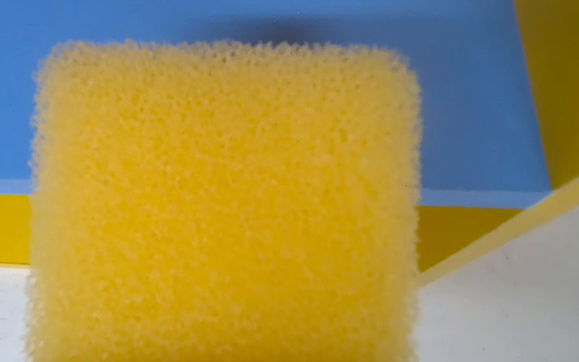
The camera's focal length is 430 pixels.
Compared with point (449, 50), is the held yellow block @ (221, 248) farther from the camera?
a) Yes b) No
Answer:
b
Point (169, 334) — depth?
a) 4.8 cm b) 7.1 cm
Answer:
b
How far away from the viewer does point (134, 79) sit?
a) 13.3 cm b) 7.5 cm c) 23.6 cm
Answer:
b
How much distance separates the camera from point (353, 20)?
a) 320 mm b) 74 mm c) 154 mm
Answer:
c
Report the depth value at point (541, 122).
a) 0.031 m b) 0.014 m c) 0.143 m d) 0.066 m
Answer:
c
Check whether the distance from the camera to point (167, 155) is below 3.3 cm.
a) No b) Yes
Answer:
a
